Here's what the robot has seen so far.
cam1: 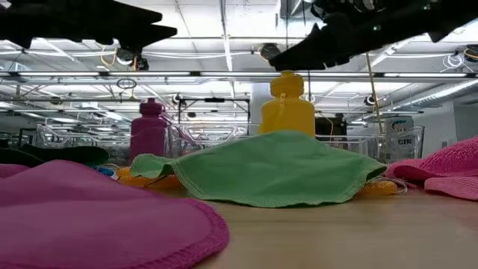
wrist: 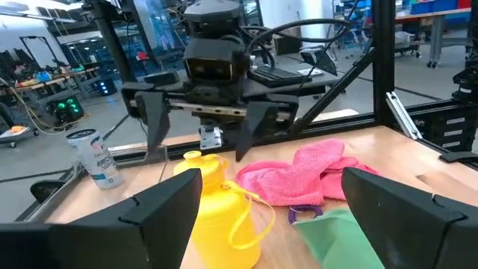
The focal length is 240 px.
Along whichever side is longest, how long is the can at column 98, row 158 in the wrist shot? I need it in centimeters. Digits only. 13.7
